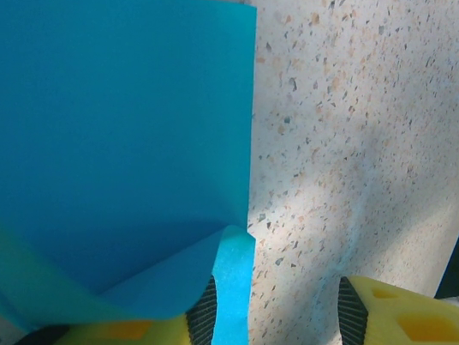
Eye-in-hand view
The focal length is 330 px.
Q: Distance of the paper @ (x=126, y=85) from the gripper fingertips?
Options: 6.5cm | 12.3cm | 3.5cm | 23.0cm
A: 6.5cm
